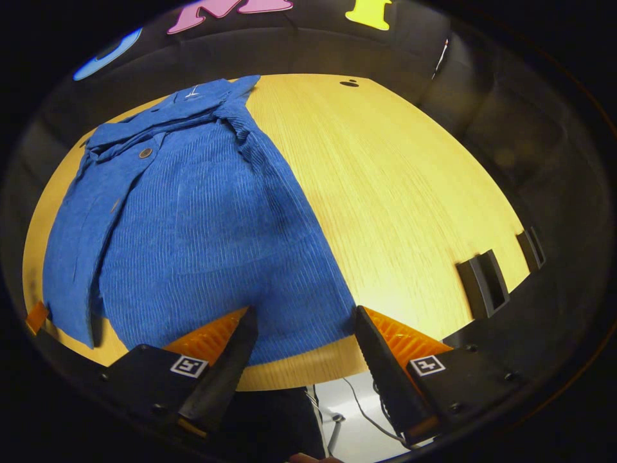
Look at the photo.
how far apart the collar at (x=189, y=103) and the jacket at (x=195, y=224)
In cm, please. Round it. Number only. 33
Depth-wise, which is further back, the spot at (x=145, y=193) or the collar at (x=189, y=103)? collar at (x=189, y=103)
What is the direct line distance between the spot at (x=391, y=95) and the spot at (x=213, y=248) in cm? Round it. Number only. 61
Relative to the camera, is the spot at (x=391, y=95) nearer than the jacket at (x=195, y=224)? no
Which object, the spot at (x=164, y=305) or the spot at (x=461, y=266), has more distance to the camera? spot at (x=461, y=266)
